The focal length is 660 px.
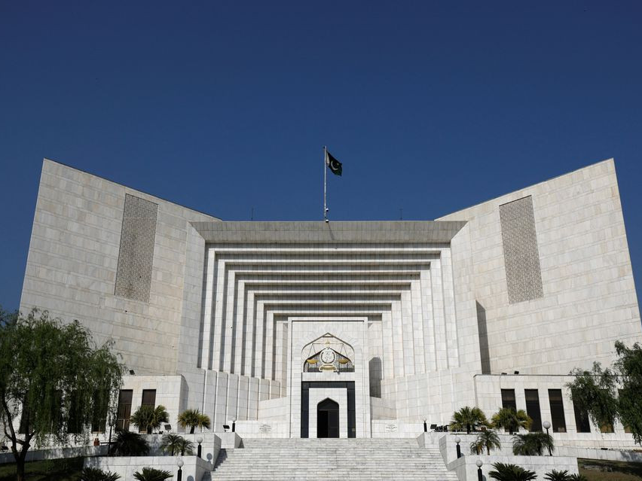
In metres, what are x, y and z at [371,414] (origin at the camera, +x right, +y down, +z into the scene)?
(3.10, 10.60, 39.86)

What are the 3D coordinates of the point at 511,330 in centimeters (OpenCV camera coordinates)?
(1253, 591, 4297)

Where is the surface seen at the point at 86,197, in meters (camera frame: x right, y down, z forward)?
(-14.80, -2.71, 41.57)

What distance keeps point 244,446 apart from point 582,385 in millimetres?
15561

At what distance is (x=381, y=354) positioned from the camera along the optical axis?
149 feet

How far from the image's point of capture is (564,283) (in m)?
40.9

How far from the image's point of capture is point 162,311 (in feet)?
141

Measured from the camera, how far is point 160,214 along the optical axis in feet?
145

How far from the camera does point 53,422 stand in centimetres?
2391

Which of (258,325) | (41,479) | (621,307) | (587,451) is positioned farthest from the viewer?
(258,325)

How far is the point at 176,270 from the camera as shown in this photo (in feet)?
145

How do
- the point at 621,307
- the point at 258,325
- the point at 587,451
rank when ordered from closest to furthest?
1. the point at 587,451
2. the point at 621,307
3. the point at 258,325

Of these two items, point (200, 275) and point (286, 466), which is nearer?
point (286, 466)

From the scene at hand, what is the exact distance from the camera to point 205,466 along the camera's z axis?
84.6 ft

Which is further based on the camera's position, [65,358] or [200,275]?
[200,275]

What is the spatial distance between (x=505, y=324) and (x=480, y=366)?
17.0 feet

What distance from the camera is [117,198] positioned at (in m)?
42.9

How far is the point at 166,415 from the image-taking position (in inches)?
1362

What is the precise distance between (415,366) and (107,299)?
791 inches

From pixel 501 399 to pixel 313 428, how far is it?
1104 cm

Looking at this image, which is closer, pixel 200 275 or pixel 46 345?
pixel 46 345

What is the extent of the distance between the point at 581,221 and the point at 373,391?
1749cm

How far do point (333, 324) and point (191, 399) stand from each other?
32.1 feet
